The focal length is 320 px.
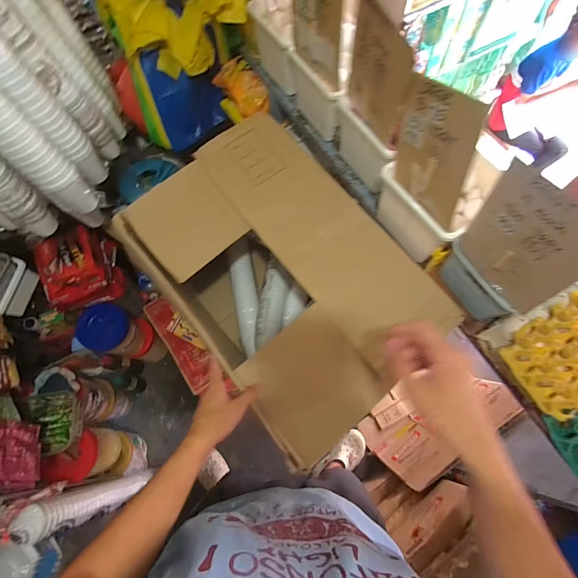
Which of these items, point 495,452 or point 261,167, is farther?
point 261,167

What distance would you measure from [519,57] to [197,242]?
2.408 metres

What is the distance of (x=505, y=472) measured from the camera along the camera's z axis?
0.316 m

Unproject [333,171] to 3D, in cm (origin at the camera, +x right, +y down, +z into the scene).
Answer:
(11.0, -29.1, 79.0)

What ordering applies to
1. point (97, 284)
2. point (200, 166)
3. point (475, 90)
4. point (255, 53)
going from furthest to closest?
point (475, 90) → point (97, 284) → point (255, 53) → point (200, 166)

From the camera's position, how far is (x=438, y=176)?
0.486m

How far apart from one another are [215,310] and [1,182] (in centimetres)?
60.1

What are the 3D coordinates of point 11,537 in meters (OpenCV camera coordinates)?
(-0.568, 0.510, 0.652)

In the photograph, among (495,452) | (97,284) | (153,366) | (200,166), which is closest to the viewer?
(495,452)

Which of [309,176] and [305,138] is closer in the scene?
[309,176]

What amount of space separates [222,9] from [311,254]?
0.625 meters

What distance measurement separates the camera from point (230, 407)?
1.611 feet

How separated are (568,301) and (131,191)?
1026 mm

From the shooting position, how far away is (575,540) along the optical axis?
1.706 ft

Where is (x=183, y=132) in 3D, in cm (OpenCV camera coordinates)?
(-30.8, -45.5, 92.7)

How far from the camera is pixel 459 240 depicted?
1.799ft

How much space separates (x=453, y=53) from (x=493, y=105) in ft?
2.017

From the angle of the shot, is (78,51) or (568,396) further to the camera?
(78,51)

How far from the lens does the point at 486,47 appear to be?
5.671 ft

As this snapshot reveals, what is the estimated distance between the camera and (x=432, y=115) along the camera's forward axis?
443 millimetres

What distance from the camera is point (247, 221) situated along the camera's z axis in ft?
2.193

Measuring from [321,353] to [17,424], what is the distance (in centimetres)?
78.7

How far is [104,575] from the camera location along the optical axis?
317mm
